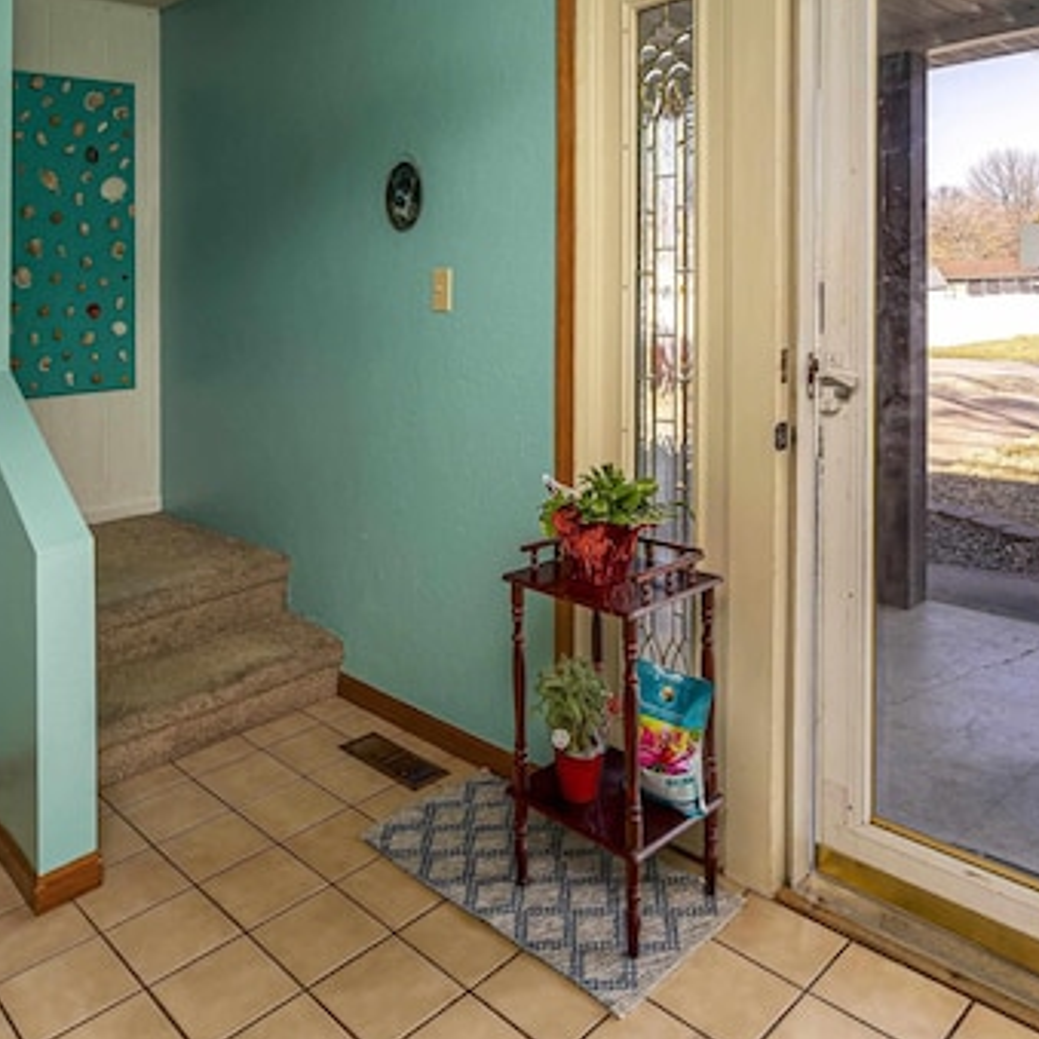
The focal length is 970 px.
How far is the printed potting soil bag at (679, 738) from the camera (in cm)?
211.1
